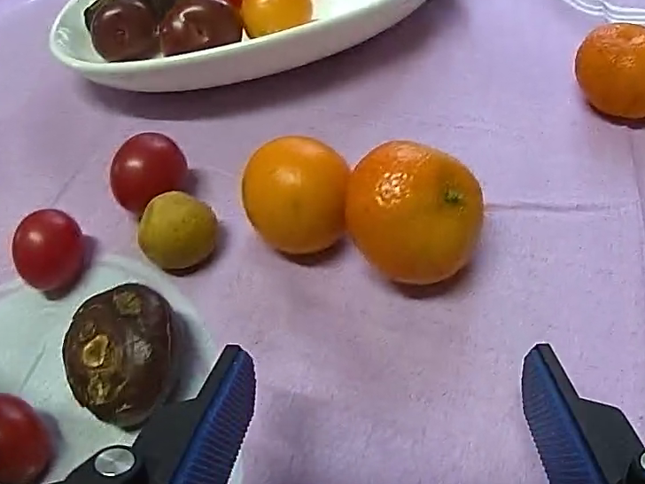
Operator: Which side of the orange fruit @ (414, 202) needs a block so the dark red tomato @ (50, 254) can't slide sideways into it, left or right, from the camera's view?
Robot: left
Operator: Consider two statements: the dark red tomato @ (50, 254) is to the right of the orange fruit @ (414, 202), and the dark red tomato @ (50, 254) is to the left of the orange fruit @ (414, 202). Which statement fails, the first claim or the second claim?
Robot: the first claim
